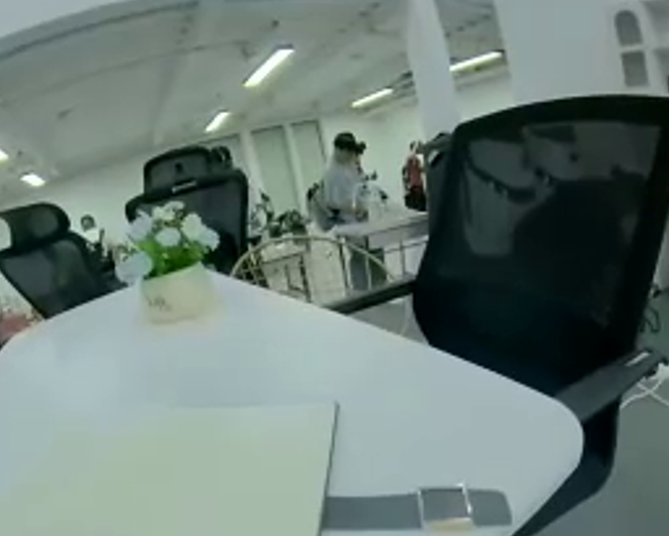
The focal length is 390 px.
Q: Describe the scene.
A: A white table with rounded corners holds a small pot of white flowers and a flat, pale rectangular item. Black mesh office chairs stand around it in a bright room. In the background, a person in a dark cap stands near another table.
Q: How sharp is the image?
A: The image is rather soft and blurry, with little fine detail.
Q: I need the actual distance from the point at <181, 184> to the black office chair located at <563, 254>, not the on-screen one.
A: About 1.37 m
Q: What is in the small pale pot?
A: White flowers with green leaves
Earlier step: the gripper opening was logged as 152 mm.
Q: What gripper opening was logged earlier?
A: The logged gripper opening was 152 mm.
